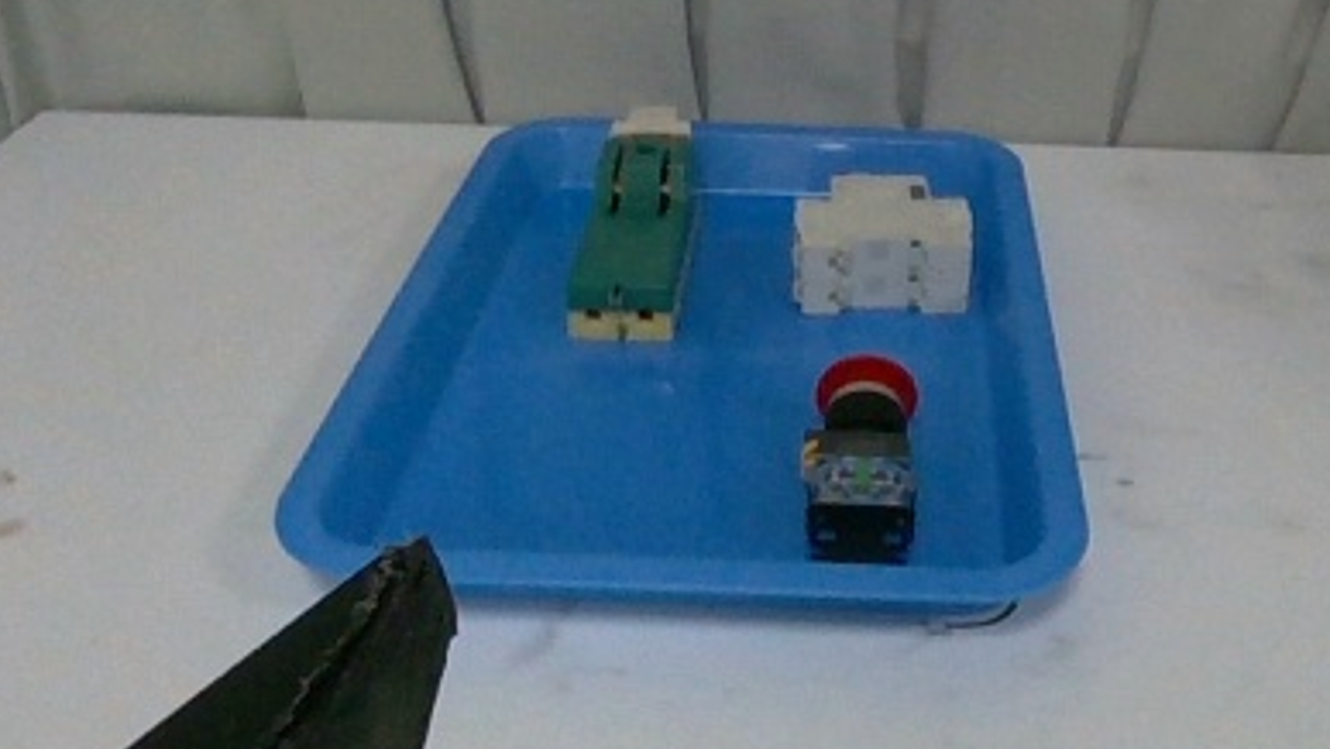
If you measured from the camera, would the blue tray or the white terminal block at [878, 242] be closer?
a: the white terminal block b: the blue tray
b

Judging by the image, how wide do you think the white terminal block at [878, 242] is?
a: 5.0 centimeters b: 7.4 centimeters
b

